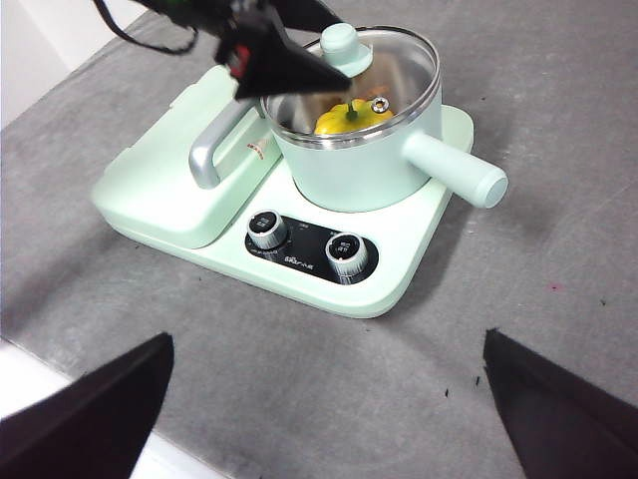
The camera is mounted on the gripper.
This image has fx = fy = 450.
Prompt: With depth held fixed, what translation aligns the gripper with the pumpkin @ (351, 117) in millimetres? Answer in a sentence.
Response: Translate 22 millimetres to the right and 26 millimetres up.

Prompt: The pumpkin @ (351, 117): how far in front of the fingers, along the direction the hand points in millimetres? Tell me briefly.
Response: Something like 319 millimetres.

